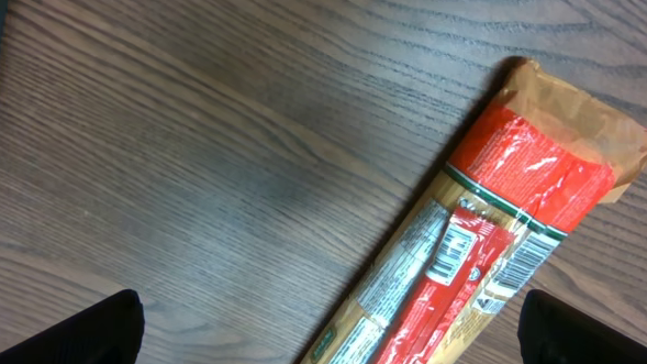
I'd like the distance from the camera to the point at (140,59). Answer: That's 0.199 meters.
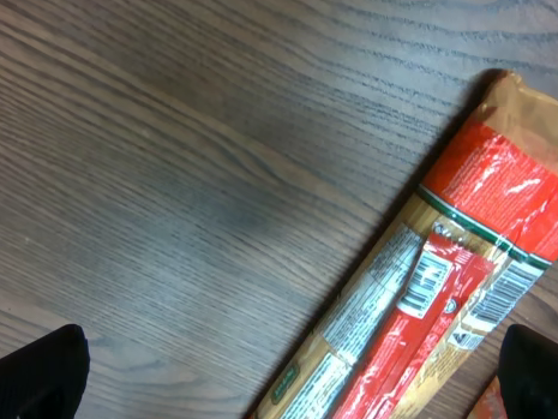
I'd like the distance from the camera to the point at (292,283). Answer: That's 0.239 meters.
